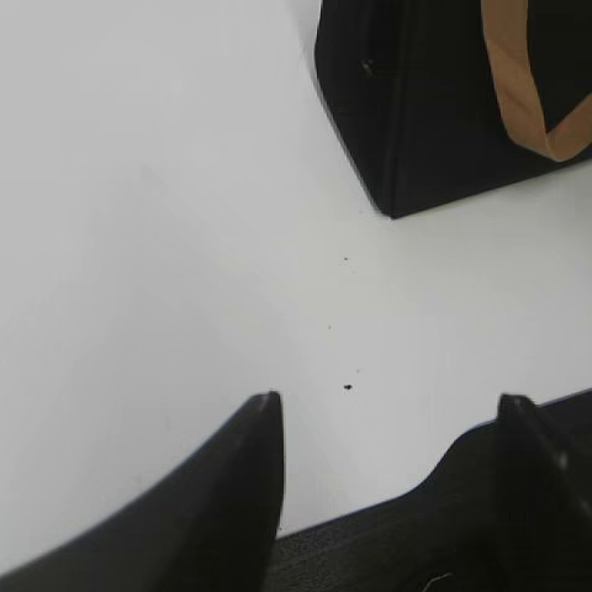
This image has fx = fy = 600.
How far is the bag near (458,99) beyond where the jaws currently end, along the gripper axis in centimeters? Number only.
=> 28.2
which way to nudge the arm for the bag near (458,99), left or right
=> right
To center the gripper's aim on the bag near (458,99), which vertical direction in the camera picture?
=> up
